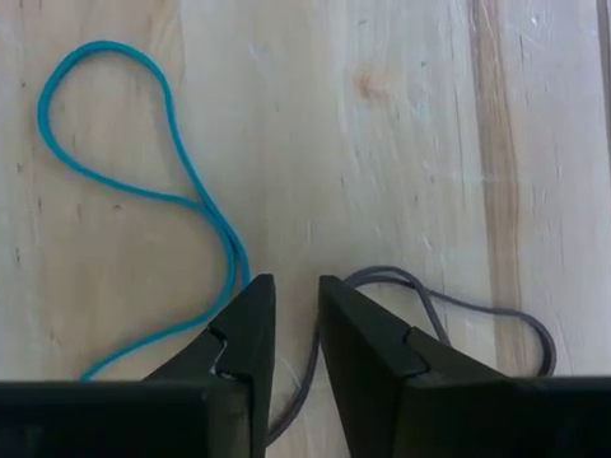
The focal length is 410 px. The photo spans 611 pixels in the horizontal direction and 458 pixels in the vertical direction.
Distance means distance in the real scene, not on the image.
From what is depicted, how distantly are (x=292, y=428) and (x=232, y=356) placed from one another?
0.07 metres

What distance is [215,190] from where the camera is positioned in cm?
11.8

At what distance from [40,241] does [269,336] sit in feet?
0.25

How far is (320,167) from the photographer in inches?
4.85

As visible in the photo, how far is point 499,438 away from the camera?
0.04 meters

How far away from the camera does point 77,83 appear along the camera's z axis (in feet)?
0.36

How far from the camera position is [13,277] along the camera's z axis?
10.7 cm

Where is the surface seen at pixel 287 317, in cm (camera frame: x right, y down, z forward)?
(-0.6, 2.6, 12.1)

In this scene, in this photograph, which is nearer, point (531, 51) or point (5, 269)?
point (5, 269)

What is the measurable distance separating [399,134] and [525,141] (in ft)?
0.13

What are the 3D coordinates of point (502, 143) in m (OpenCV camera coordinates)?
(0.061, -0.027, 0.134)

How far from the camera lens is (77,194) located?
110 millimetres

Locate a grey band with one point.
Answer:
(461, 303)

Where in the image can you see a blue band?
(134, 178)

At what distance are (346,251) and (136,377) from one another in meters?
0.07

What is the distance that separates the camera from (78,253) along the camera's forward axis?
0.11 meters

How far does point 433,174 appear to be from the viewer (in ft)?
0.42

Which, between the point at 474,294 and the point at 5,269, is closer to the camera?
the point at 5,269

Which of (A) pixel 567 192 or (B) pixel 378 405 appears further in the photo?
(A) pixel 567 192
